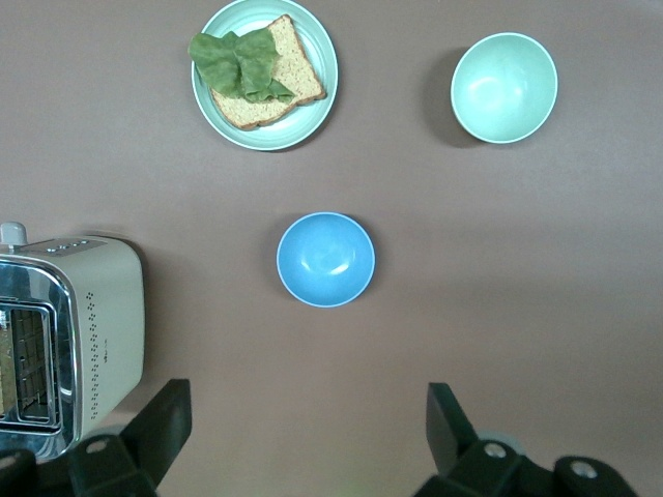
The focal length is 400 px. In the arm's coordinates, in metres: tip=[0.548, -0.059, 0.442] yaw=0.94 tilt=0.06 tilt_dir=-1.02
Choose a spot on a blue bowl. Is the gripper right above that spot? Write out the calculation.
Blue bowl: at (325, 254)
Going straight down, the gripper lands at: (334, 252)
Gap right in the picture ≈ -0.013 m
Gap up in the picture ≈ -0.002 m
Picture right, in the arm's axes = (cos(yaw), sin(yaw)) = (cos(0.94), sin(0.94)) = (0.590, 0.808)
Picture up, in the arm's axes = (-sin(yaw), cos(yaw)) = (-0.808, 0.590)
Move = gap right * picture right + gap up * picture up = -0.013 * (0.590, 0.808) + (-0.002) * (-0.808, 0.590) = (-0.006, -0.012) m
Goal = tip + move = (0.548, -0.059) + (-0.006, -0.012) = (0.542, -0.071) m
Distance to move = sqrt((-0.006)^2 + (-0.012)^2) = 0.013 m
Lined up (within 0.02 m)? 0.013 < 0.02, so yes
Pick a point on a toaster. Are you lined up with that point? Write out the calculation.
Toaster: at (73, 300)
Going straight down, the gripper lands at: (334, 252)
Gap right in the picture ≈ -0.294 m
Gap up in the picture ≈ -0.028 m
Picture right, in the arm's axes = (cos(yaw), sin(yaw)) = (cos(0.94), sin(0.94)) = (0.590, 0.808)
Picture up, in the arm's axes = (-sin(yaw), cos(yaw)) = (-0.808, 0.590)
Move = gap right * picture right + gap up * picture up = -0.294 * (0.590, 0.808) + (-0.028) * (-0.808, 0.590) = (-0.151, -0.254) m
Goal = tip + move = (0.548, -0.059) + (-0.151, -0.254) = (0.397, -0.313) m
Distance to move = sqrt((-0.151)^2 + (-0.254)^2) = 0.295 m
Lined up (within 0.02 m)? 0.295 >= 0.02, so no
